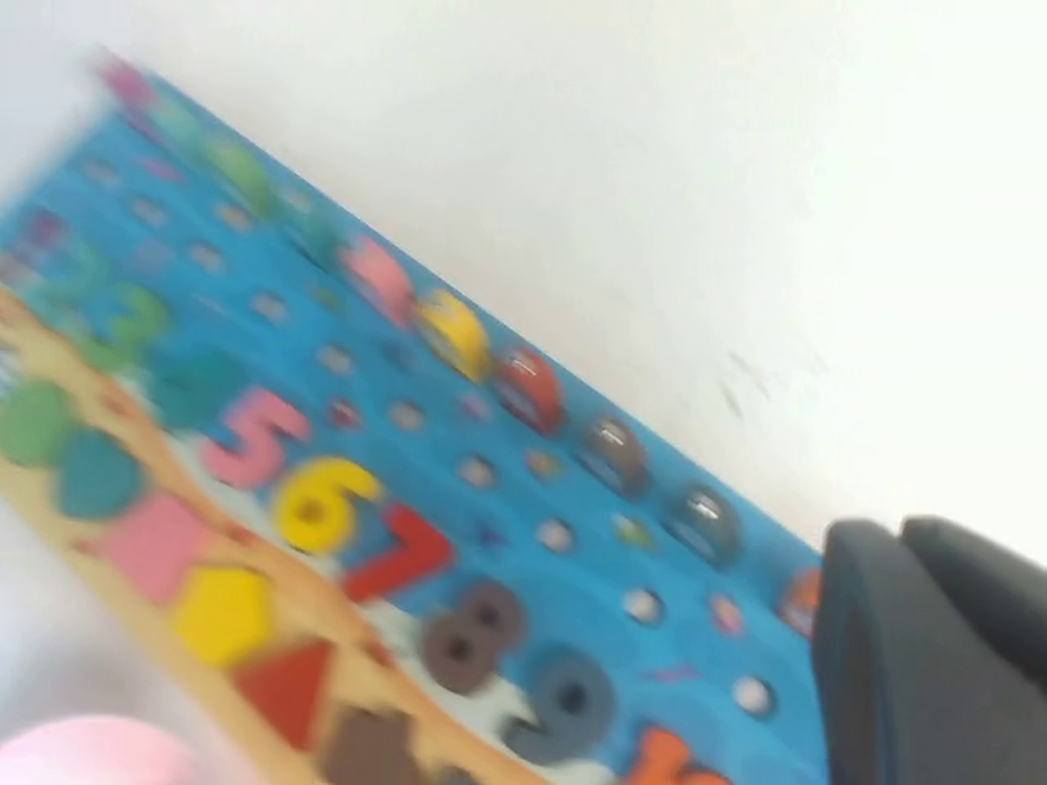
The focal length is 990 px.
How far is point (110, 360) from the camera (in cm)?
41.8
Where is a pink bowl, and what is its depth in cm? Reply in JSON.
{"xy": [77, 751], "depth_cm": 34.8}
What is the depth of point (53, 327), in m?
0.429
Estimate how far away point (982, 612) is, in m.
0.082
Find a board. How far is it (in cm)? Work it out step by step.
Pixel: (401, 548)
Edges: (236, 739), (525, 341)
Span in pixels = sqrt((525 - 236)**2 + (739 - 341)**2) = 492 px
Actual span ~ 17.5 cm
Depth = focal length * actual span / span in pixels = 990 * 17.5 / 492 = 35.2 cm
